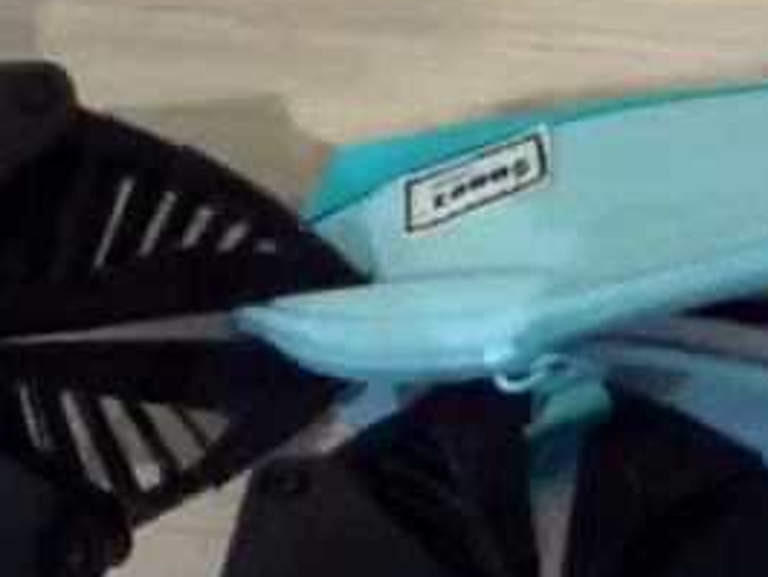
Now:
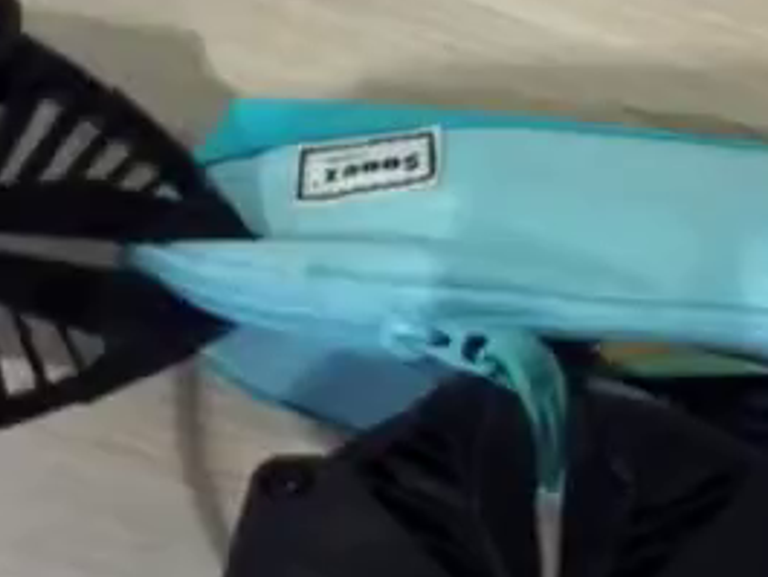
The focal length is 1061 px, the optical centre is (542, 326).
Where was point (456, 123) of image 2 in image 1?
[564, 118]
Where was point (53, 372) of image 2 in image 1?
[184, 460]
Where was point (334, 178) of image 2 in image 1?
[442, 202]
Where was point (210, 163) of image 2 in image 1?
[317, 219]
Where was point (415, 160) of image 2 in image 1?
[524, 165]
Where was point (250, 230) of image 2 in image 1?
[359, 273]
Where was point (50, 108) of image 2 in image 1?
[128, 182]
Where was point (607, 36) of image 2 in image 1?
out of view
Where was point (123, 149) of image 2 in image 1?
[209, 211]
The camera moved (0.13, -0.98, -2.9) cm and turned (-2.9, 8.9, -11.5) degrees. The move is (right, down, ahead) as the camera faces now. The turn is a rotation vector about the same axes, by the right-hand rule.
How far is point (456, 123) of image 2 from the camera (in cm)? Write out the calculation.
Match in image 1: (564, 118)
Lens distortion: small
With the camera's turn undone = (564, 118) rotated by (2.9, -8.9, 11.5) degrees = (446, 53)
Parallax in y = 53 - 123 = -70 px
Pixels from centre = 53 - 326 = -273 px
Depth = (focal length * move down - pixels from centre * move ahead) / parallax = (1061 * (-0.98) - (-273) * (-2.9)) / (-70) = (-1039.78 - 791.7) / (-70) = -1831.48 / (-70) = 26.2 cm
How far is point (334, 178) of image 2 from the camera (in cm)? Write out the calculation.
Match in image 1: (442, 202)
Lens distortion: small
With the camera's turn undone = (442, 202) rotated by (2.9, -8.9, 11.5) degrees = (305, 109)
Parallax in y = 109 - 178 = -69 px
Pixels from centre = 109 - 326 = -217 px
Depth = (focal length * move down - pixels from centre * move ahead) / parallax = (1061 * (-0.98) - (-217) * (-2.9)) / (-69) = (-1039.78 - 629.3) / (-69) = -1669.08 / (-69) = 24.2 cm
